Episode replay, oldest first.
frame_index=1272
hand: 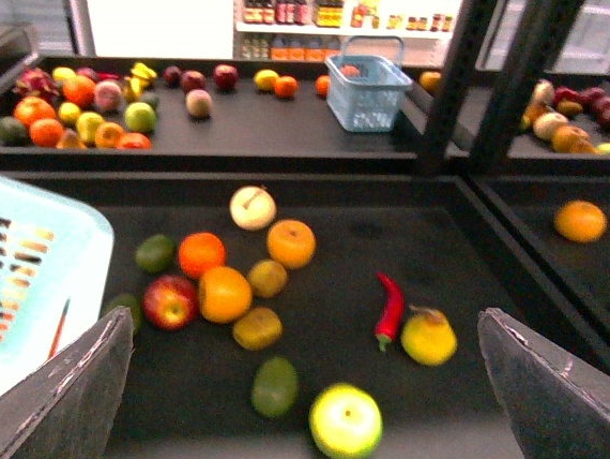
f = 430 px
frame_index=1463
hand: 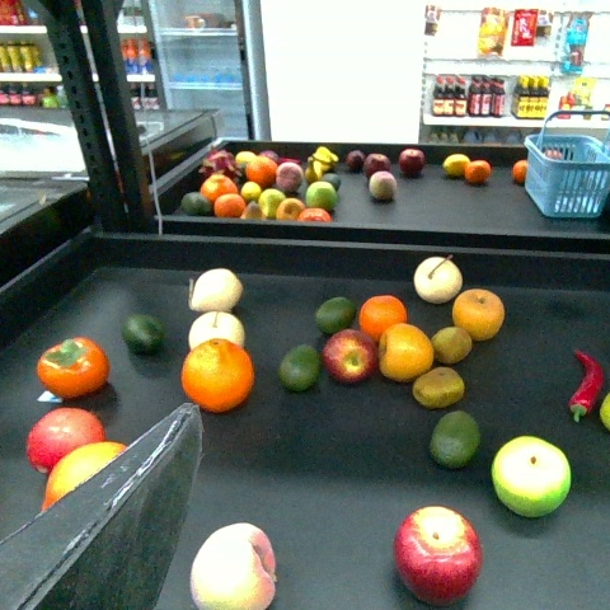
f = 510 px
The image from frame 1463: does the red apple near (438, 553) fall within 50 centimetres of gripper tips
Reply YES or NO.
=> YES.
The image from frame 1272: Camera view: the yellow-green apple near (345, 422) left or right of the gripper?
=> right
